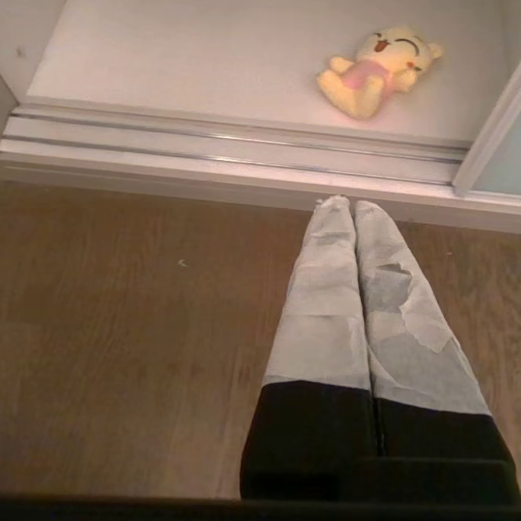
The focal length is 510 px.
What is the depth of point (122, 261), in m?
0.748
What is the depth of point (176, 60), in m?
0.811
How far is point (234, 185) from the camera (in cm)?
76.2
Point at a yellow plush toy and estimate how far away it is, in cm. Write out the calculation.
Position in the image: (396, 56)
Edge pixels: (331, 101), (421, 38)
Span in the image = √((421 − 331)² + (101 − 38)²) = 110 px
Actual span ≈ 16.3 cm
Distance from the camera = focal length × actual span ÷ span in the image = 510 × 16.3 ÷ 110 = 75.6 cm
